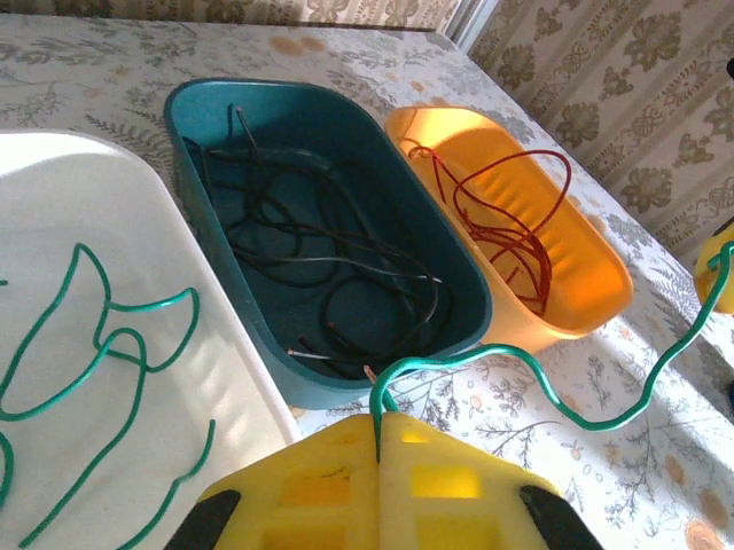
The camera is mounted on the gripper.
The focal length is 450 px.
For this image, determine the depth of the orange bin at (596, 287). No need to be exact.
I'd say 41 centimetres.

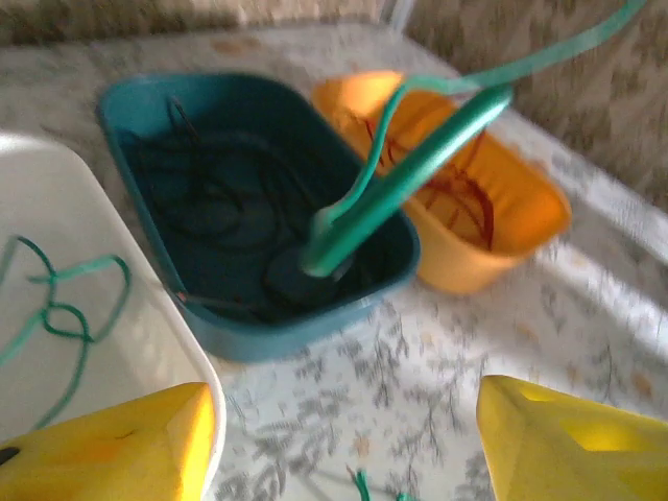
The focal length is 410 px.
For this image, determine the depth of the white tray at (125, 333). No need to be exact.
I'd say 24 centimetres.

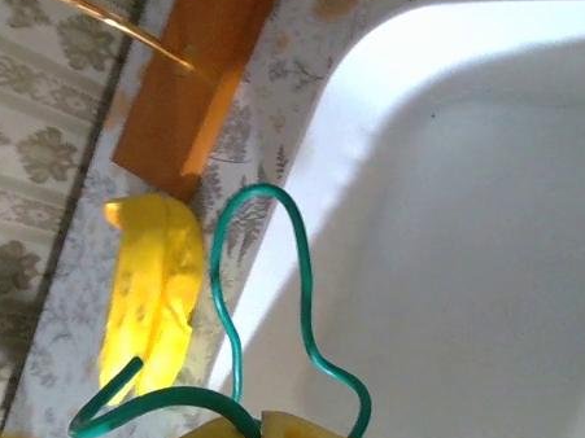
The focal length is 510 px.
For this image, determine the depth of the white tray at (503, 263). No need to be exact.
I'd say 24 centimetres.

